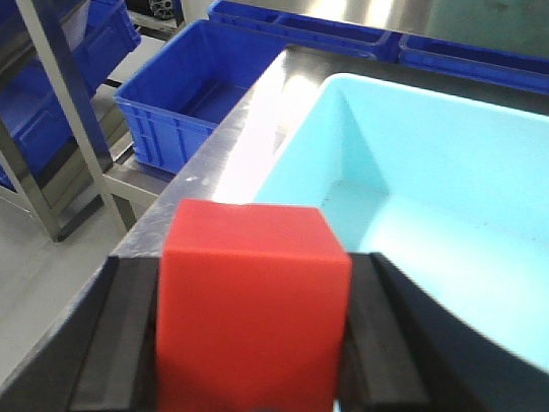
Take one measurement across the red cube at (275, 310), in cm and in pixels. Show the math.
Actual size ≈ 3.4 cm
Edges: (158, 304), (346, 314)
Size in pixels = √((346 - 158)² + (314 - 304)²) = 188 px
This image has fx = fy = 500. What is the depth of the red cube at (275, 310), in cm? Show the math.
Distance = focal length × actual size / size in pixels = 500 × 3.4 / 188 = 9.0 cm
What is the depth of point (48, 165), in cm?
134.3
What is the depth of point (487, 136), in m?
0.32
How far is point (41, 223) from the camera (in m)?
1.33
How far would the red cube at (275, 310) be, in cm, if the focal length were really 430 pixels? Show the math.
Distance = focal length × actual size / size in pixels = 430 × 3.4 / 188 = 7.8 cm
